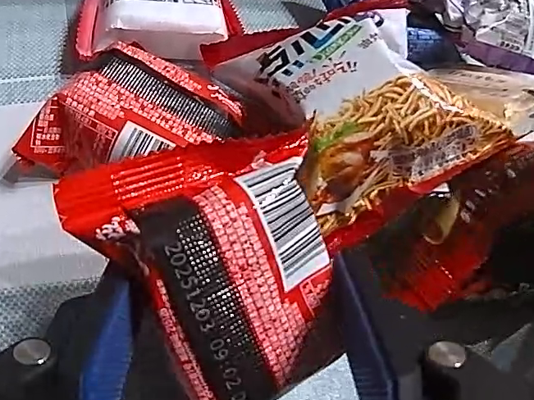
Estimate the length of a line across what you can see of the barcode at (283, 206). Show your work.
Physical size ≈ 2.6 cm
Edges: (266, 167), (313, 275)
Size in pixels = √((313 − 266)² + (275 − 167)²) = 118 px
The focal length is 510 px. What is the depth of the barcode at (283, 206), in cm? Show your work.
Depth = focal length × physical size ÷ size in pixels = 510 × 2.6 ÷ 118 = 11.2 cm
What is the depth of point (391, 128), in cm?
18.3
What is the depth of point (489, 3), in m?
0.29
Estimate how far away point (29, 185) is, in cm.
21.3
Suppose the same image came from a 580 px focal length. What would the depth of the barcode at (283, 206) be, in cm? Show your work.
Depth = focal length × physical size ÷ size in pixels = 580 × 2.6 ÷ 118 = 12.8 cm
